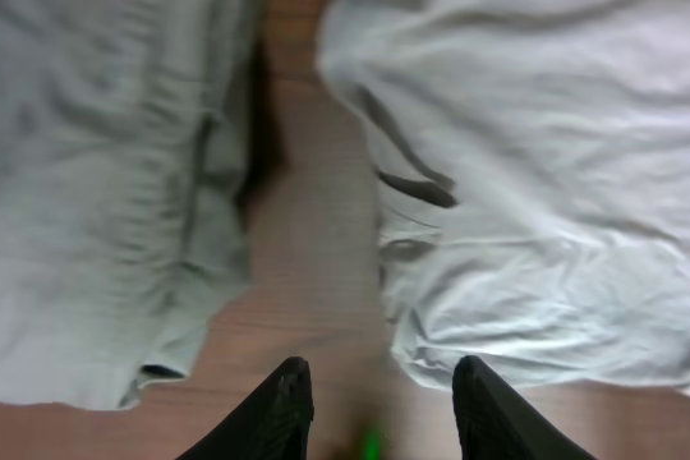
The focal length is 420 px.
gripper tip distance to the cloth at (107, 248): 5.4 in.
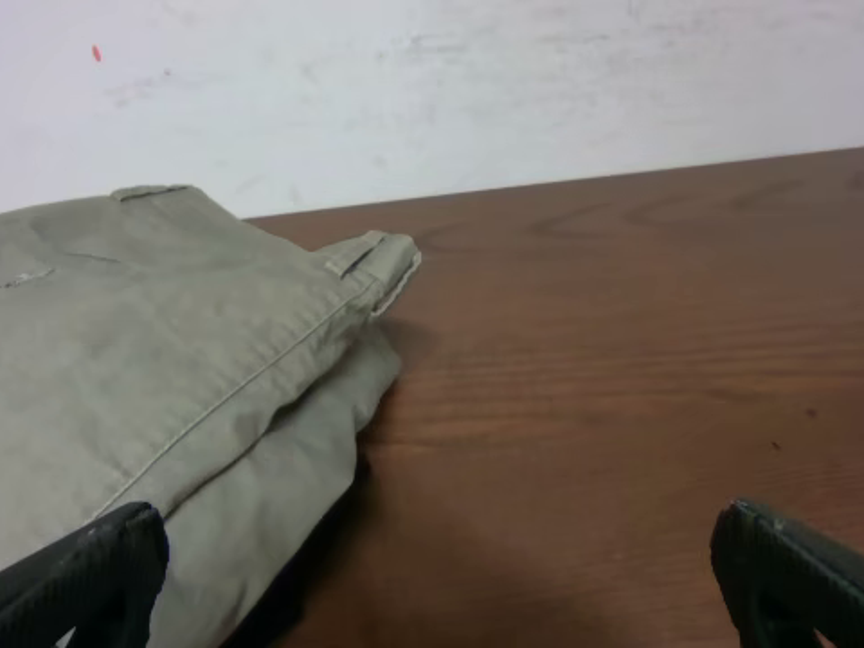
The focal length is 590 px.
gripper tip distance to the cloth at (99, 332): 6.9 in.
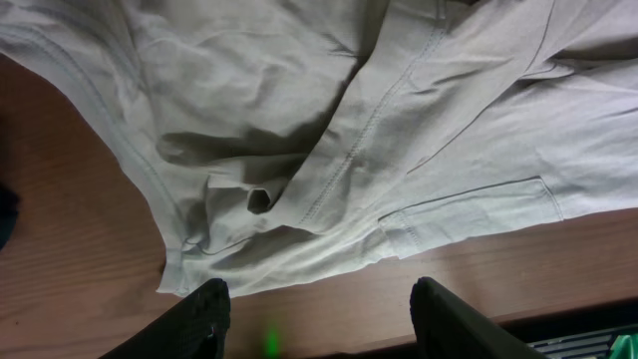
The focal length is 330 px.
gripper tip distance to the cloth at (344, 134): 4.0 in.
